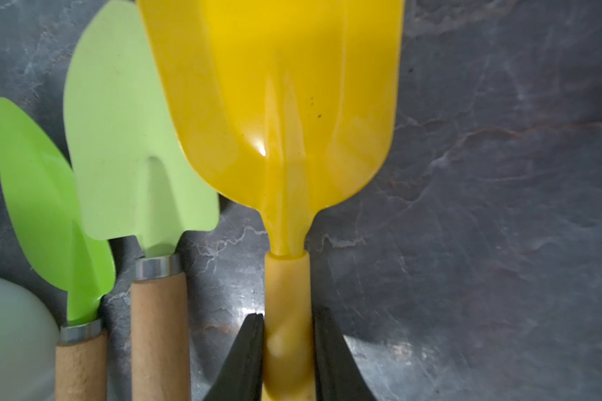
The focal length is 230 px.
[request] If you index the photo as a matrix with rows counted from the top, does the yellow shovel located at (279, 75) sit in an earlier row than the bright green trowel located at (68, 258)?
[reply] yes
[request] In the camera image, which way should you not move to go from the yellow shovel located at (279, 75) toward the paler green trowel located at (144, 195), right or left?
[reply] right
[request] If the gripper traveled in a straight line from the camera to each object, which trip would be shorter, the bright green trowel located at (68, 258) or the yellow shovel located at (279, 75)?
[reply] the yellow shovel
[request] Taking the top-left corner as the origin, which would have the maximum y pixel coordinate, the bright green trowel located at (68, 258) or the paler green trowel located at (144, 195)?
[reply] the bright green trowel
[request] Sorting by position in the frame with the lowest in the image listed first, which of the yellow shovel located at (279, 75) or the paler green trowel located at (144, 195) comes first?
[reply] the paler green trowel
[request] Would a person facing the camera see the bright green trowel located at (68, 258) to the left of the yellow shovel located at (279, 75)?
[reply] no
